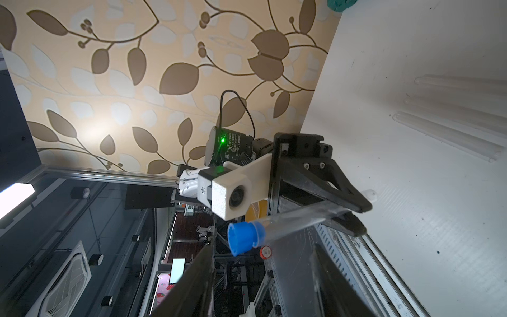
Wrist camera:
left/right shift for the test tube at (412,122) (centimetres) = right by 26.8
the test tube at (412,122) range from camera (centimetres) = 31.0
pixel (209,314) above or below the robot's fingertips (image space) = below
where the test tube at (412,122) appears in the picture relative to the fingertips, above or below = above
